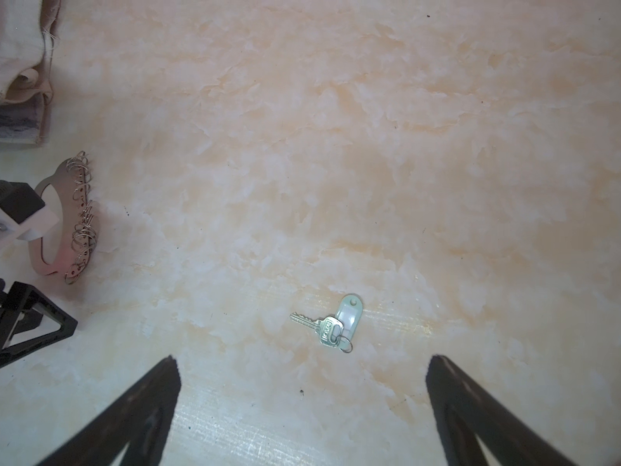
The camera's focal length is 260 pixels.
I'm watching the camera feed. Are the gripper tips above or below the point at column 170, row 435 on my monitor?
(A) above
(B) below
A
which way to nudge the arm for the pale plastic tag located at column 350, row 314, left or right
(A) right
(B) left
A
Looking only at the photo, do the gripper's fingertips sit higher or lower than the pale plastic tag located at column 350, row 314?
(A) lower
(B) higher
A
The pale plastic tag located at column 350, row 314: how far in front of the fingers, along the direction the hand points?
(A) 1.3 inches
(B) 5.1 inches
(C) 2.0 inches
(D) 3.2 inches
B
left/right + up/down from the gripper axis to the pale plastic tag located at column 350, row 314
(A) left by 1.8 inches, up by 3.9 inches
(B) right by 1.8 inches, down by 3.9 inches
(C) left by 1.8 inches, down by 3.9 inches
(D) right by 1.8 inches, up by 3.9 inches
B
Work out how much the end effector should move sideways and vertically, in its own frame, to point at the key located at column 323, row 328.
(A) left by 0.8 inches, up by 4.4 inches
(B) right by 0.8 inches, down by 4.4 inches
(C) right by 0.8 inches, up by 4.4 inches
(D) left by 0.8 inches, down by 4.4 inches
B
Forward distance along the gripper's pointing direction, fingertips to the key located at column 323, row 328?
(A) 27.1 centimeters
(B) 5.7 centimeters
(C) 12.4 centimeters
C
